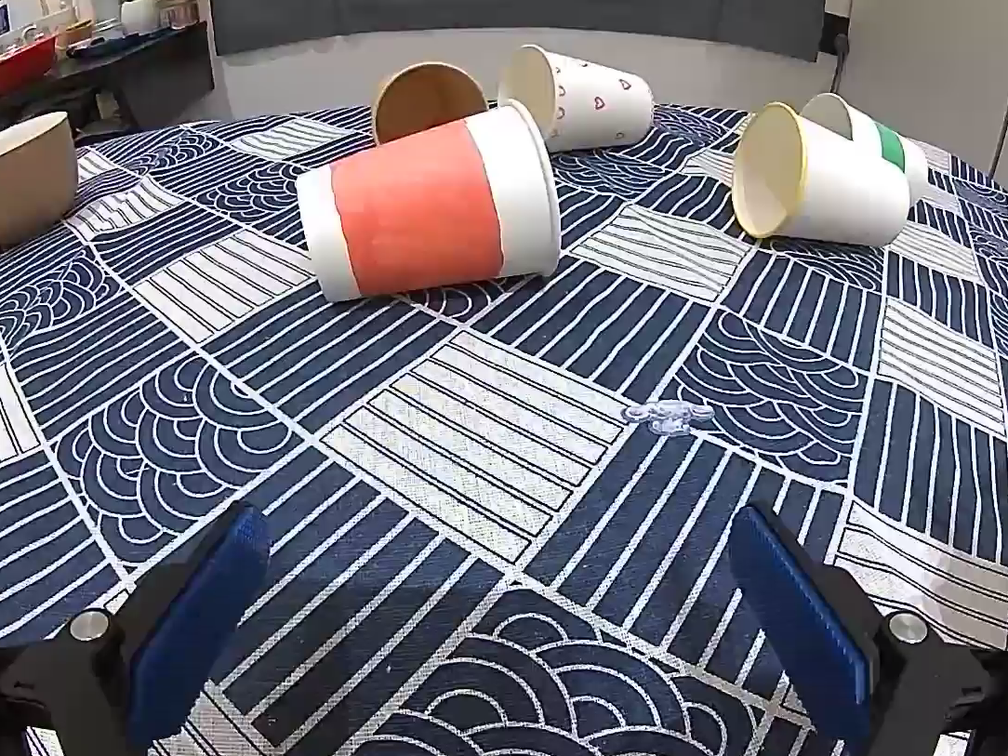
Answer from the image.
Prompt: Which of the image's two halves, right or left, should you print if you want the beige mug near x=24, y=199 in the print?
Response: left

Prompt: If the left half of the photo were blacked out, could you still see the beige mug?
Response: no

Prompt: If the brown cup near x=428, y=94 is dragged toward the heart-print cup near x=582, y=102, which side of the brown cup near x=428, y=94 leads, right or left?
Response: right

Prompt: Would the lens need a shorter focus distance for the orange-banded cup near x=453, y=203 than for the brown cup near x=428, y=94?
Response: yes

